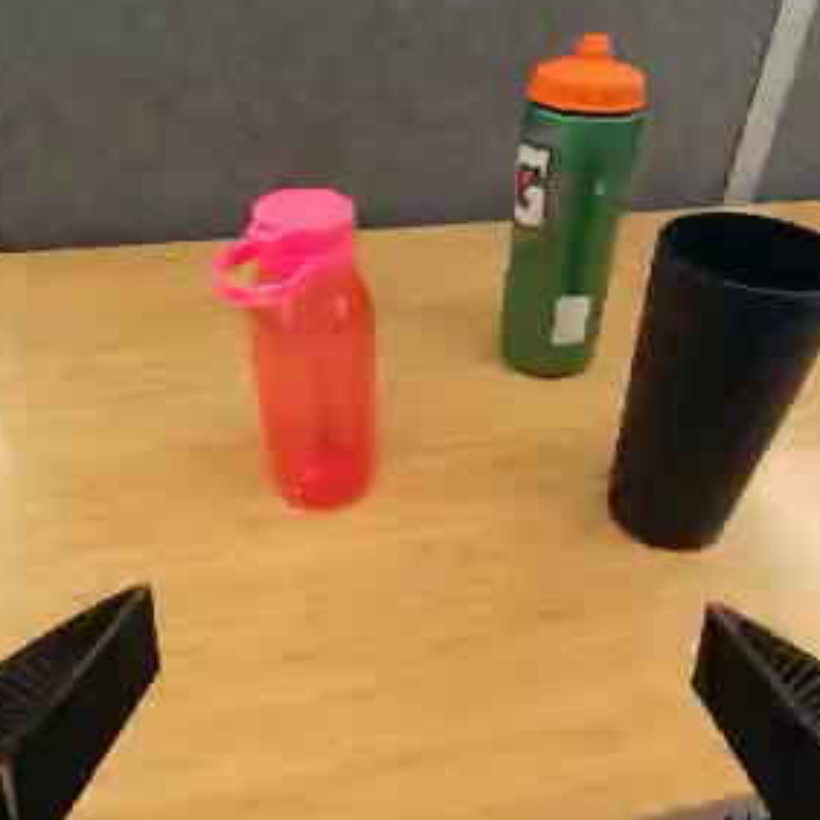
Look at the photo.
Which should a helper touch first if told to work through the objects from left to right in this photo, the pink bottle located at (309, 379) or the black tumbler?
1. the pink bottle
2. the black tumbler
=> 1. the pink bottle
Asked which side of the black tumbler the pink bottle located at (309, 379) is on, which answer would be a lie, right or left?
1. left
2. right
=> 2. right
In the picture, is moving to the green bottle located at (574, 222) from the centre a move towards or away from the left edge?
1. towards
2. away from
=> 2. away from
